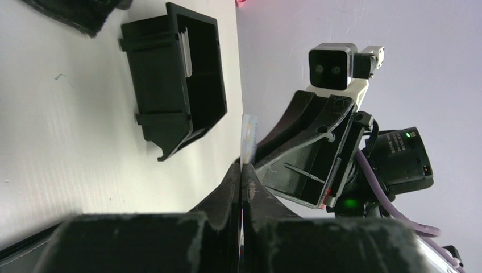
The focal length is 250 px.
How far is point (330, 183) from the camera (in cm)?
21.3
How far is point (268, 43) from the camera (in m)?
0.711
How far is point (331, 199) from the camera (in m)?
0.207
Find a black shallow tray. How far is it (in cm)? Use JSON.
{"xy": [181, 100], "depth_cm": 28.1}
